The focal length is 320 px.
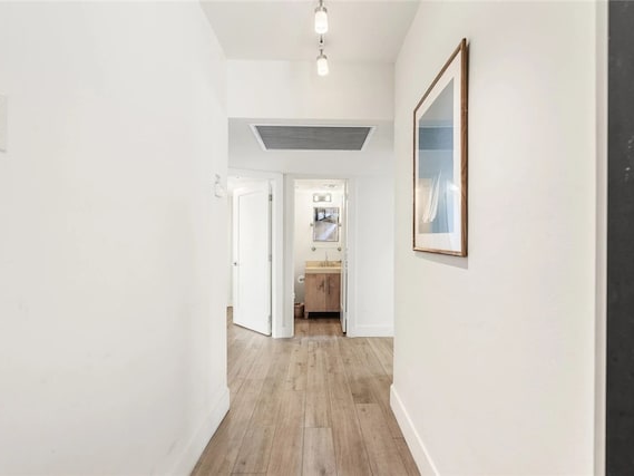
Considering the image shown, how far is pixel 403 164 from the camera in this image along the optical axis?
2060mm

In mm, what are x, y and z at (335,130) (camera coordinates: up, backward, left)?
(882, -2622, -158)

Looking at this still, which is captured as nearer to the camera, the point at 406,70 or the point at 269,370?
the point at 406,70

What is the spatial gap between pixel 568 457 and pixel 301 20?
2172mm

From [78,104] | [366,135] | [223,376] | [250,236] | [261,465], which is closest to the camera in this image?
[78,104]

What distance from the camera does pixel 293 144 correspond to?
301 cm

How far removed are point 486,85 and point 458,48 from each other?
275 mm

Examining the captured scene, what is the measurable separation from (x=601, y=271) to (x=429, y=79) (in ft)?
4.16

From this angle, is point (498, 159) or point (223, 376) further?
point (223, 376)

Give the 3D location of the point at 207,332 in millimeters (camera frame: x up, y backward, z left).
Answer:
(-573, -1948, 660)

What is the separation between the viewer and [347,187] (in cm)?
420

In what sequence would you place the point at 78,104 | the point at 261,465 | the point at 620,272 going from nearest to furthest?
the point at 620,272 → the point at 78,104 → the point at 261,465

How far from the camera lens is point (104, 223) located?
105cm

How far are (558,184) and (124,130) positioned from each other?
1334 millimetres

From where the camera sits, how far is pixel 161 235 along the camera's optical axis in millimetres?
1390

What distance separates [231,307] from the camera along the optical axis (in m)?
5.79

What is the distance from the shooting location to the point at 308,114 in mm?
2280

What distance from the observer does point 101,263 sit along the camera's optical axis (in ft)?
3.40

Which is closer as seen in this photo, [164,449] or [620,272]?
[620,272]

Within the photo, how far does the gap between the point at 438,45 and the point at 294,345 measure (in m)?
3.29

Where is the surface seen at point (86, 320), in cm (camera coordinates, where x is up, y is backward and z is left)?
(-25, -97, 69)

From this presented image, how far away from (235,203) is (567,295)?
4276 millimetres

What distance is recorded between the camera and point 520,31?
2.78ft
